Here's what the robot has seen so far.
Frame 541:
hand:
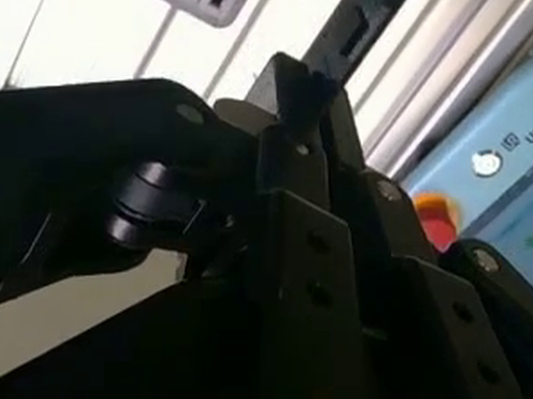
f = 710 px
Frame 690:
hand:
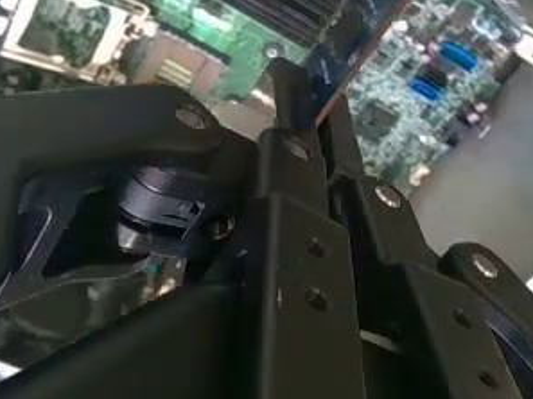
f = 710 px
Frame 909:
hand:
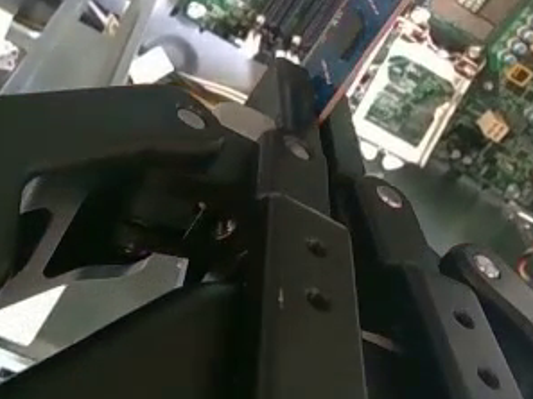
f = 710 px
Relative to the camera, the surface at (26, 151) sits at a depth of 84 mm.
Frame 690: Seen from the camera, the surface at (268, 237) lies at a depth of 91 mm.
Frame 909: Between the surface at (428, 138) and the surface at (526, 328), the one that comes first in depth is the surface at (526, 328).
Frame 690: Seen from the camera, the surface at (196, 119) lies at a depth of 117 mm.
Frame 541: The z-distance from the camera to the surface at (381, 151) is 425 mm.
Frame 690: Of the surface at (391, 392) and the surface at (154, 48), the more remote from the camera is the surface at (154, 48).
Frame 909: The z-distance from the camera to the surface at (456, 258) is 113 mm.
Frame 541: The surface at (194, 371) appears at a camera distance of 77 mm.
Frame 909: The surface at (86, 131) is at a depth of 93 mm.
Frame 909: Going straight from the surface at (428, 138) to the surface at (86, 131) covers 287 mm.
